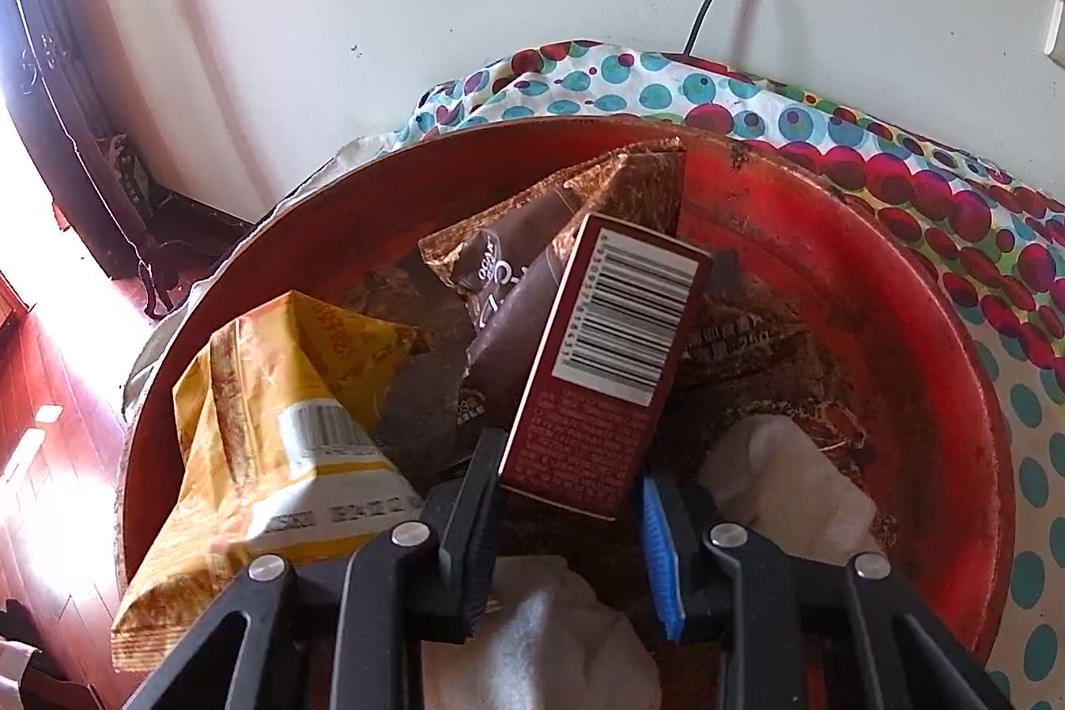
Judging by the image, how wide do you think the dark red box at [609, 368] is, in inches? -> 1 in.
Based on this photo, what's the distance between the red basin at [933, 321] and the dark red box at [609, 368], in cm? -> 14 cm.
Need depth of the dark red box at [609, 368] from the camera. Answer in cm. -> 10 cm.
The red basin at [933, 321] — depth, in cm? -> 15 cm.
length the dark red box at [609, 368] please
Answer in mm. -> 61 mm.
